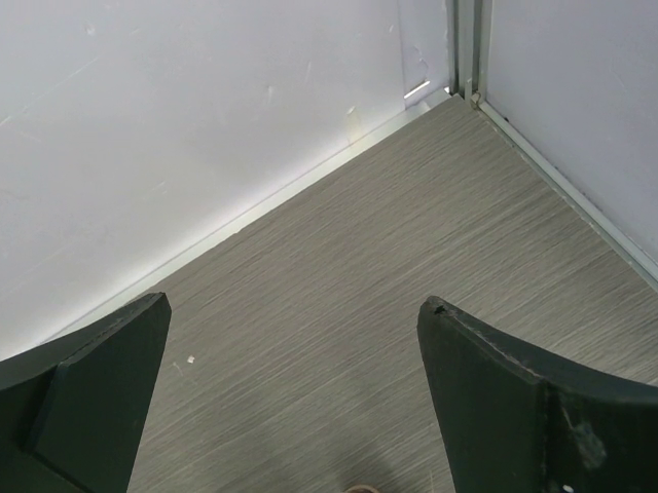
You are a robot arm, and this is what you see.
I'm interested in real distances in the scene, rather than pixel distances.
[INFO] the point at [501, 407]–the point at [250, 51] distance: 13.9 in
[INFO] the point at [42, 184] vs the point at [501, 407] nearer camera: the point at [501, 407]
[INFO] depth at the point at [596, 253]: 15.6 in
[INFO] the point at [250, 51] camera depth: 14.5 in
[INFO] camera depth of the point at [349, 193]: 19.0 in
